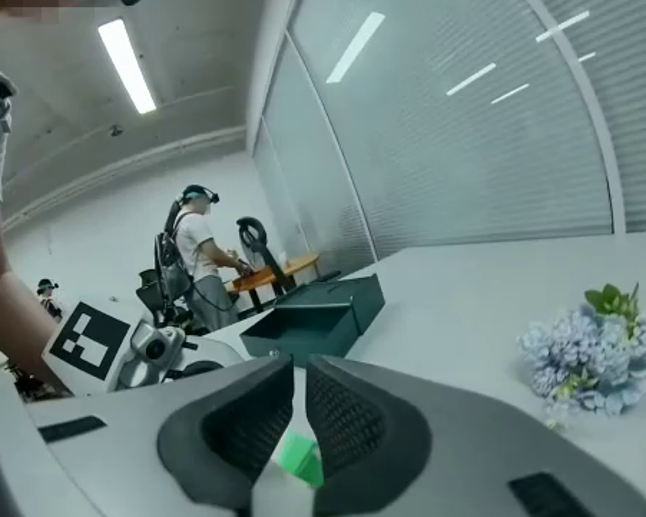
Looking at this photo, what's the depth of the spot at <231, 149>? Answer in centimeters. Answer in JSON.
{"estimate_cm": 329.2}
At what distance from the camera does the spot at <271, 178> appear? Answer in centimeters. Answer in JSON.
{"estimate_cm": 283.5}
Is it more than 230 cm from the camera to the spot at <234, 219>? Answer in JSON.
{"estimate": true}
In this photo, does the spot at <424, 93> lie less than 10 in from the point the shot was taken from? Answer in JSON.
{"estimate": false}
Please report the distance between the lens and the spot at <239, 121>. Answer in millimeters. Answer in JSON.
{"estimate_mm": 3014}
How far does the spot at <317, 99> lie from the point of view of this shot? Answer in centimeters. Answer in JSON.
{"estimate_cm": 122.4}
